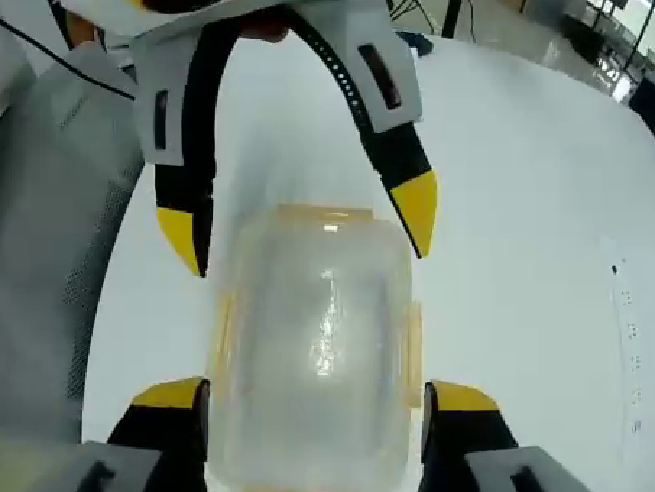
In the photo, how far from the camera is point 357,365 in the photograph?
0.221 meters

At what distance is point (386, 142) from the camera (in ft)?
0.368

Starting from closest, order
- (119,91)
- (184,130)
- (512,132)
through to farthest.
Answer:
(184,130), (119,91), (512,132)

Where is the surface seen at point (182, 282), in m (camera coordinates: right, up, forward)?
(-0.127, -0.034, 0.246)

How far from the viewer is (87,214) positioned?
266mm

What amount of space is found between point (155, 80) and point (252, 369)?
0.203 m

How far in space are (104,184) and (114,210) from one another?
0.035 m

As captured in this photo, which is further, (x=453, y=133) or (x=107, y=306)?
(x=453, y=133)

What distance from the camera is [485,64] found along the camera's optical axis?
44.0 cm

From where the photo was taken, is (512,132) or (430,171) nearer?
(430,171)

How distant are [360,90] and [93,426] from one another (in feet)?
1.056

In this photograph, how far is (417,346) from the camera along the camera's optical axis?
22.8cm

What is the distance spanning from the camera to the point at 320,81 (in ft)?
1.242

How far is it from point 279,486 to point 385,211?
25.5 centimetres

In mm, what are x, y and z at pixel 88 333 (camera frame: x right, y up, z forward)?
(-256, -99, 246)

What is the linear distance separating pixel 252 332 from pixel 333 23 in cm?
21.4

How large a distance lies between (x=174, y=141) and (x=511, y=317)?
28.8cm

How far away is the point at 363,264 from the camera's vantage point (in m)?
0.258

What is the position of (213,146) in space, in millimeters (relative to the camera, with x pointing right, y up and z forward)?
(-54, 47, 133)

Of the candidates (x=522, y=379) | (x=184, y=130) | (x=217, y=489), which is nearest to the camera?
(x=184, y=130)

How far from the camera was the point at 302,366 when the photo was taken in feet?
0.717

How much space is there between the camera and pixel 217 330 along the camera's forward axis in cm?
22.7

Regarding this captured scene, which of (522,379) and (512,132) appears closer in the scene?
(522,379)
